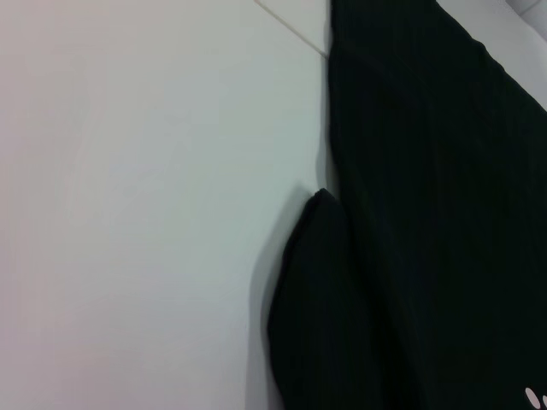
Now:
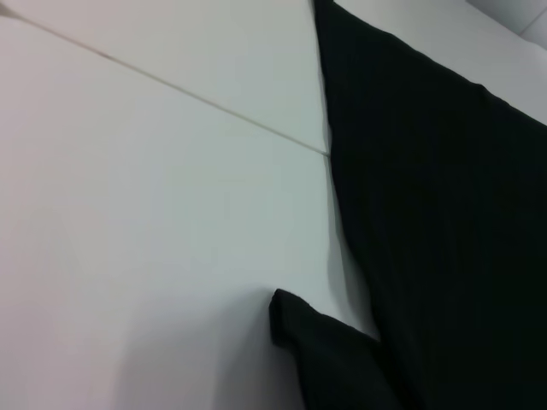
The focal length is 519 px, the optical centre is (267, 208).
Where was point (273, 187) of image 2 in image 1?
[265, 69]
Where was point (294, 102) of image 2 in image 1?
out of view
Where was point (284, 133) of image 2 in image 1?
[283, 20]
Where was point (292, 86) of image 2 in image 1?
out of view
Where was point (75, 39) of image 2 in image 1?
out of view
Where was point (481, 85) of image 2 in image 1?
[482, 44]
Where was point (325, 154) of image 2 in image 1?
[323, 54]
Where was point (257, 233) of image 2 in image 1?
[241, 108]
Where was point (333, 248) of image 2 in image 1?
[320, 149]
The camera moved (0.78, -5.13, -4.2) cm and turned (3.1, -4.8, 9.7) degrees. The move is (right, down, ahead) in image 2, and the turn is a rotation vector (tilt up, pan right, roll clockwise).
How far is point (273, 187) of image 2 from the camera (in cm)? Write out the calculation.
Same point in image 1: (265, 69)
Lens distortion: small
Corrected for the turn = (265, 69) rotated by (-3.1, 4.8, -9.7) degrees = (287, 97)
Shift in y = 97 - 187 = -90 px
Pixels from centre = 97 - 208 = -111 px
Depth = (focal length * move down - pixels from centre * move ahead) / shift = (519 * (-5.13) - (-111) * (-4.2)) / (-90) = (-2662.47 - 466.2) / (-90) = -3128.67 / (-90) = 34.8 cm
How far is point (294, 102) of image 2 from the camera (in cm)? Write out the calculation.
Same point in image 1: out of view, so can't triangulate
Depth by eye ~ 42.7 cm
